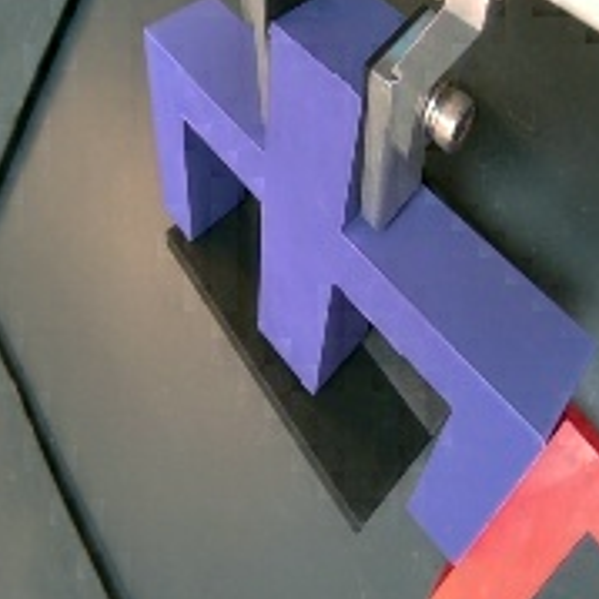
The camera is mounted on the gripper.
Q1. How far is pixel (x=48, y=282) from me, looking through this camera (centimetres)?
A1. 31.6 cm.

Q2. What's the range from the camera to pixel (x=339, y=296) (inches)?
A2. 6.6 in.

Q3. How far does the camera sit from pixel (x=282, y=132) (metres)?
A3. 0.144 m.

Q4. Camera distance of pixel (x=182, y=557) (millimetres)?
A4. 269 mm.

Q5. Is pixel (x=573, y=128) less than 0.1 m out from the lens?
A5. No.

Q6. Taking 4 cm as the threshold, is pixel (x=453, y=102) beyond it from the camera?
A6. Yes.

